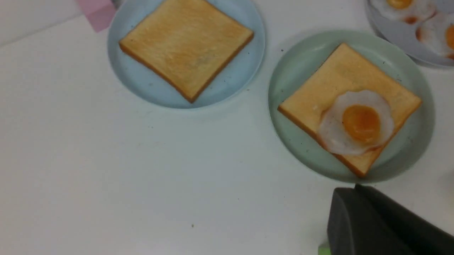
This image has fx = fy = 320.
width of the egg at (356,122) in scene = 86 mm
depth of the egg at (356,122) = 334 mm
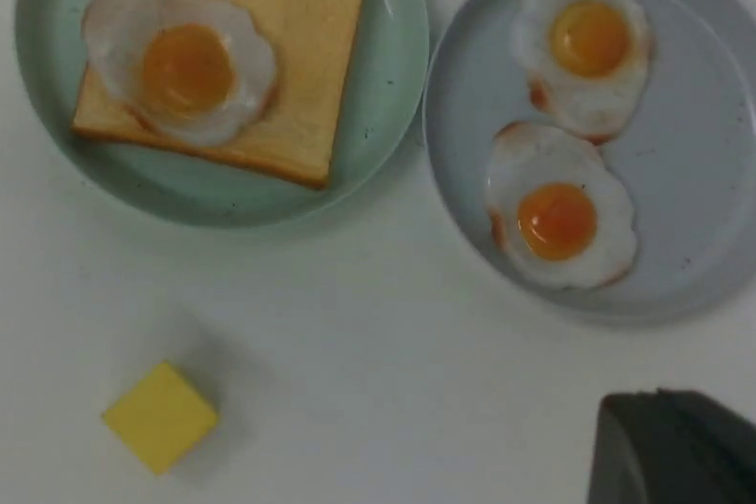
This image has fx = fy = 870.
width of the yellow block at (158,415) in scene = 36 mm
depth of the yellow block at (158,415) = 355 mm
